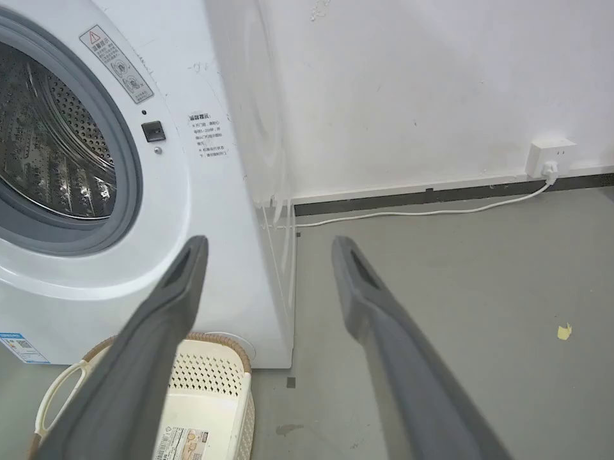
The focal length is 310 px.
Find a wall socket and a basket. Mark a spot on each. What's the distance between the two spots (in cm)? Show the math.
Wall socket: at (548, 149), depth ≈ 77.3 cm
Basket: at (207, 419), depth ≈ 53.9 cm
Difference in the image plane ≈ 98.4 cm
Depth difference = 77.3 − 53.9 = 23.4 cm
Straight-line distance = √(difference in the image plane² + depth difference²) = √(98.4² + 23.4²) = 101.1 cm
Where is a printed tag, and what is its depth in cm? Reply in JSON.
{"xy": [14, 340], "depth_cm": 63.1}
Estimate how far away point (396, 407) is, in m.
0.06
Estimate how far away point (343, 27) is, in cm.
70.2
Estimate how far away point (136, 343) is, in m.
0.07
